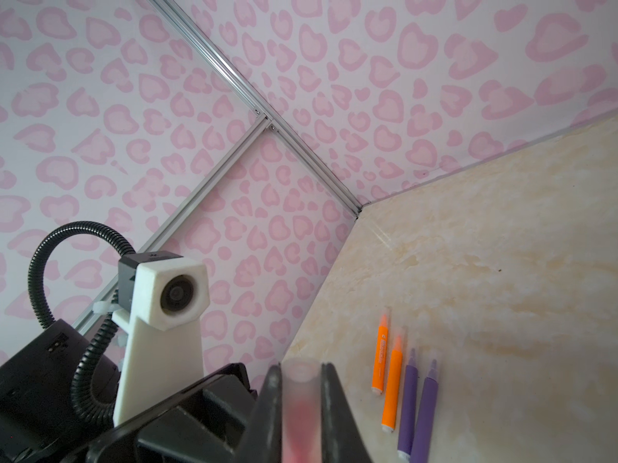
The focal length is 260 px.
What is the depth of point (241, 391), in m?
0.148
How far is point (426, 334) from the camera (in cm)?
37.6
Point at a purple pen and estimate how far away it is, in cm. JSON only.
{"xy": [410, 378], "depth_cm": 34.1}
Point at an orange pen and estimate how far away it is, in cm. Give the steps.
Pixel: (379, 364)
Endpoints: (376, 394), (384, 310)
Apparent size = sqrt((384 - 376)**2 + (394 - 310)**2) = 84 px
Actual size ~ 13.1 cm
Depth = focal length * actual size / apparent size = 260 * 13.1 / 84 = 40.5 cm
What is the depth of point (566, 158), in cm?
37.8
